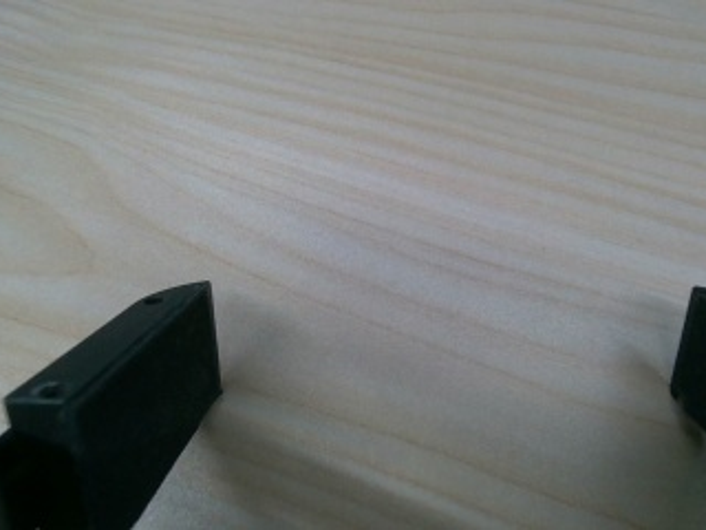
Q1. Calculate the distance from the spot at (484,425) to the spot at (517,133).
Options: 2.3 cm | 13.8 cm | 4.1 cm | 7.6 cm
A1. 7.6 cm

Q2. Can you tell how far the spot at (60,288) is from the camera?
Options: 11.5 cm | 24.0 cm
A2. 11.5 cm

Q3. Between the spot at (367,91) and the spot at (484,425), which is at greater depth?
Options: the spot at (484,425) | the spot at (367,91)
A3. the spot at (367,91)

